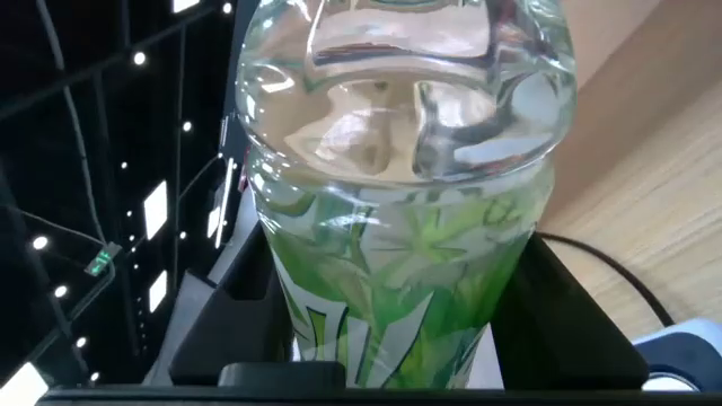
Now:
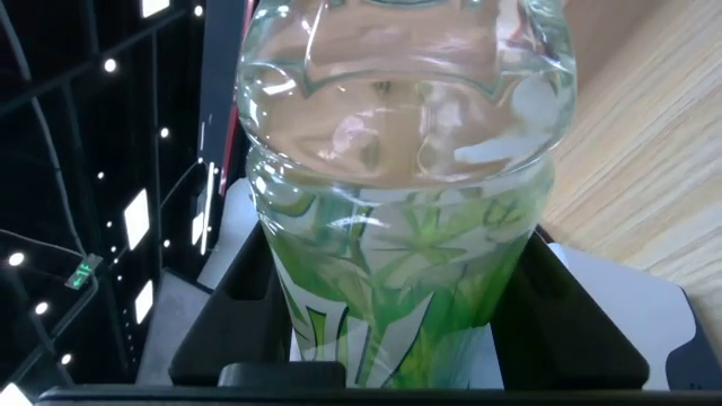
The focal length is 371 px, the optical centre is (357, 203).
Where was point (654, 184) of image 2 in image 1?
out of view
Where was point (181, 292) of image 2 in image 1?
[201, 294]
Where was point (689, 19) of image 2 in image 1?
out of view
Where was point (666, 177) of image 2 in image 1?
out of view
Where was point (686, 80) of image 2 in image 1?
out of view
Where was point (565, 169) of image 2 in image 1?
[641, 205]
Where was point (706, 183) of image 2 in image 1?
out of view
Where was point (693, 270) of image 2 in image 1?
out of view
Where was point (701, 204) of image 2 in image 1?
out of view
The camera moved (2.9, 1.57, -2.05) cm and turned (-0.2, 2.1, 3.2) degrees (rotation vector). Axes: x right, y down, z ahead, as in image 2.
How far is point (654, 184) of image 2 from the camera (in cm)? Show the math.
Same point in image 1: out of view, so can't triangulate
Estimated depth: about 20.8 cm
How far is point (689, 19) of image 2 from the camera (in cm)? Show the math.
Same point in image 1: out of view, so can't triangulate
Estimated depth: about 22.5 cm
